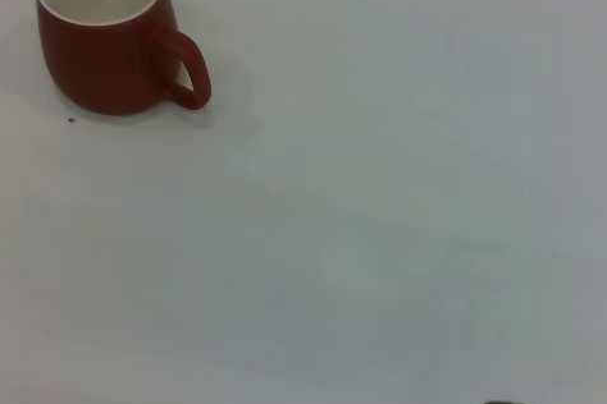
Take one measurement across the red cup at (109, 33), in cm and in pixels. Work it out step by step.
Physical size ≈ 9.1 cm
Edges: (43, 46), (175, 22)
Size in the image = √((175 − 43)² + (46 − 22)²) = 134 px
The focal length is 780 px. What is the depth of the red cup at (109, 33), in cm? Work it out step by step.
Distance from the camera = focal length × physical size / size in the image = 780 × 9.1 / 134 = 53.0 cm
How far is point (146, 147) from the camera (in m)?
0.571
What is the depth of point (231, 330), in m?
0.504
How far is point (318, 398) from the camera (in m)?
0.486
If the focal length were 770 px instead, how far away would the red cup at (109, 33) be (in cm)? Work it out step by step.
Distance from the camera = focal length × physical size / size in the image = 770 × 9.1 / 134 = 52.3 cm
